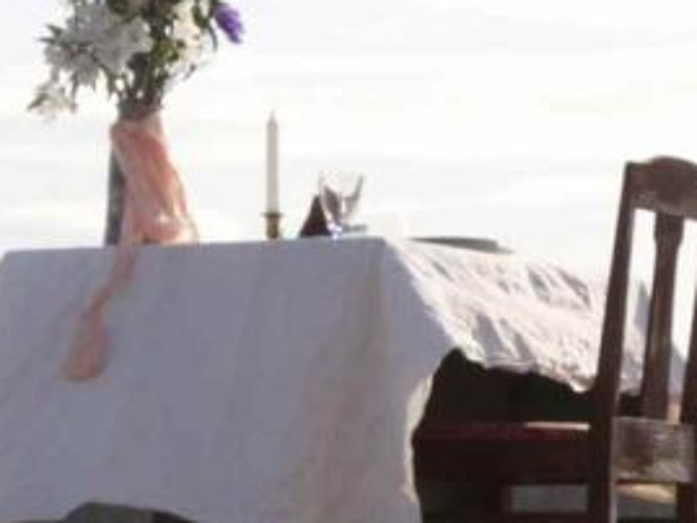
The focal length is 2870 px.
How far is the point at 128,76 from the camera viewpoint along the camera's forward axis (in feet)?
25.4

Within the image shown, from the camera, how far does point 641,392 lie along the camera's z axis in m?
7.28

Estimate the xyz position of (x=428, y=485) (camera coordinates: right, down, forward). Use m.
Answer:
(0.21, 0.58, 7.43)

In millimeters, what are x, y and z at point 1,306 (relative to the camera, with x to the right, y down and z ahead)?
(-877, 114, 7369)

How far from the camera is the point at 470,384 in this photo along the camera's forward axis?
7595 millimetres

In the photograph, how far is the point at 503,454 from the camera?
6.91 m

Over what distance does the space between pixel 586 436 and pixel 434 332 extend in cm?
59

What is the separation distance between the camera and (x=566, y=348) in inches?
285

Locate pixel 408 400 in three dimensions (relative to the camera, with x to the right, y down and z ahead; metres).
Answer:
(0.14, 0.32, 6.61)

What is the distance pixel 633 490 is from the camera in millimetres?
7236

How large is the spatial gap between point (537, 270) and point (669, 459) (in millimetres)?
606

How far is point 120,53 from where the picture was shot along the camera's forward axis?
25.0 feet

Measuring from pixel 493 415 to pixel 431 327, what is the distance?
1.13 metres

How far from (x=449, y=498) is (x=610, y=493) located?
0.80 m

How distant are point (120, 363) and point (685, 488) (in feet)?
4.94

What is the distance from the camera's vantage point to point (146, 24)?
25.3 feet

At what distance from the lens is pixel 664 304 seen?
23.6ft

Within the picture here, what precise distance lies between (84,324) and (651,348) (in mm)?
1413
